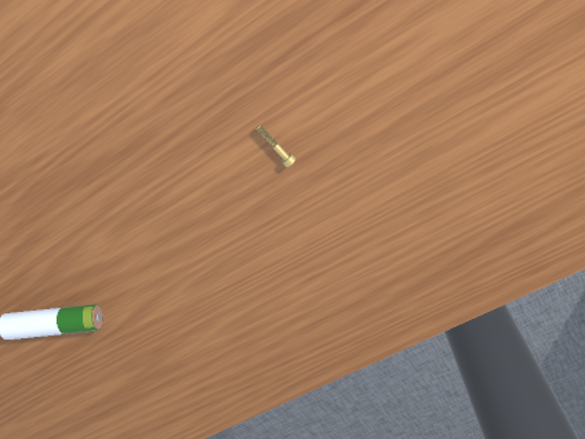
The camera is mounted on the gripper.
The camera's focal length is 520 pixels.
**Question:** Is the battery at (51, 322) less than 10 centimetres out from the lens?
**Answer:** no

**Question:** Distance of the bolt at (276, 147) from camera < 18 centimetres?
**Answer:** no

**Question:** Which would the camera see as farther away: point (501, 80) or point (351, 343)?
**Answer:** point (351, 343)

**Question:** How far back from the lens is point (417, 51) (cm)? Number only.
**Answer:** 28.2

